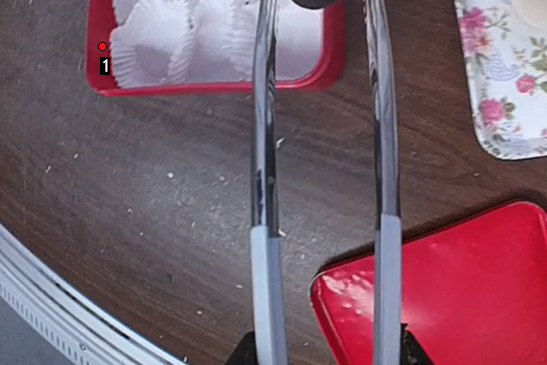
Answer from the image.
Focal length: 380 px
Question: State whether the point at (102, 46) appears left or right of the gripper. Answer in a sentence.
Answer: With respect to the fingers, the point at (102, 46) is located on the left.

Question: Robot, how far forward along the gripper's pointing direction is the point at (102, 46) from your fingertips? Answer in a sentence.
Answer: Moving straight along its axis, the tool tip reaches the level of the point at (102, 46) after 20.3 cm.

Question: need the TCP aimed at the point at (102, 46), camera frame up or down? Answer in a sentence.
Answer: To point straight at the point at (102, 46), the robot's hand shifts in its camera picture up.

